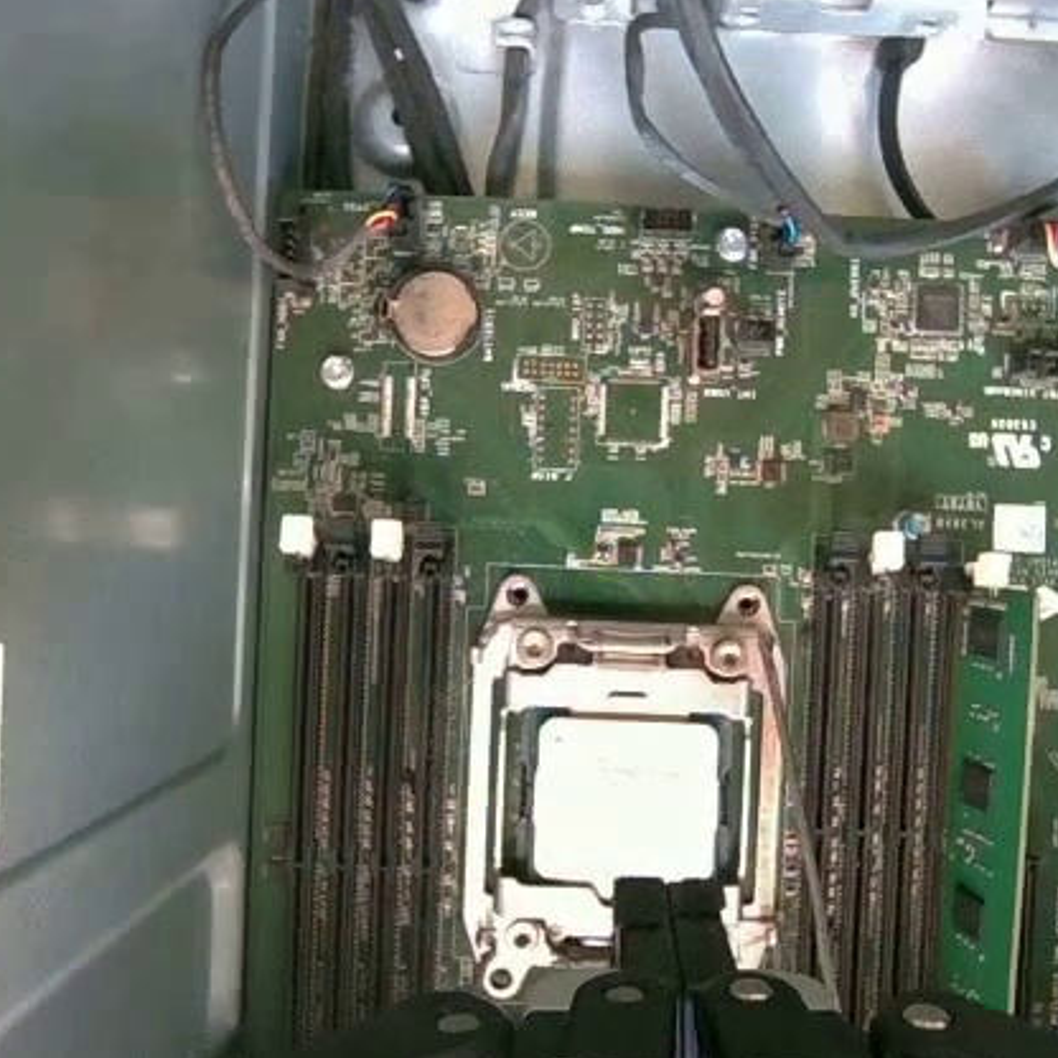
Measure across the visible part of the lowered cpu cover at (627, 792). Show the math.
True size ≈ 7.8 cm
Edges: (465, 787), (788, 798)
Size in the image = √((788 − 465)² + (798 − 787)²) = 323 px
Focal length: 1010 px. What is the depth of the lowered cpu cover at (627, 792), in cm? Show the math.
Distance from the camera = focal length × true size / size in the image = 1010 × 7.8 / 323 = 24.4 cm
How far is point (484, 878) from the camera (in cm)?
24.3
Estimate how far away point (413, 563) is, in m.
0.237
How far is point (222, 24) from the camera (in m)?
0.206
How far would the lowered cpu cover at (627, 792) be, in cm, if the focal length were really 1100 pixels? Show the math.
Distance from the camera = focal length × true size / size in the image = 1100 × 7.8 / 323 = 26.6 cm
